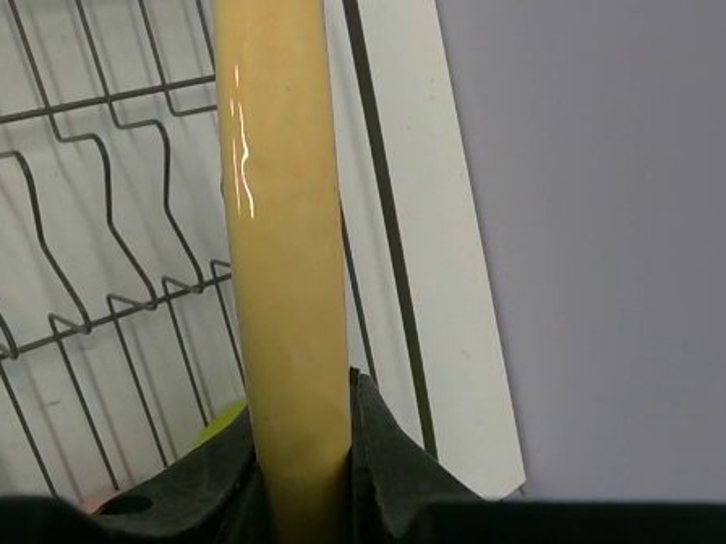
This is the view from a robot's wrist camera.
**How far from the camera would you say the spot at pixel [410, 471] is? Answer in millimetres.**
86 millimetres

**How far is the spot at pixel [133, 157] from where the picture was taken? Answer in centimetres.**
35.3 centimetres

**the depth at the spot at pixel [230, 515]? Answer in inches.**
2.7 inches

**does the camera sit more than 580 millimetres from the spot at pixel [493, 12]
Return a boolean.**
False

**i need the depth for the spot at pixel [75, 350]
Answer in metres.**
0.349 metres

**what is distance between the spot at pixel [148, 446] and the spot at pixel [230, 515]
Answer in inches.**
13.3 inches

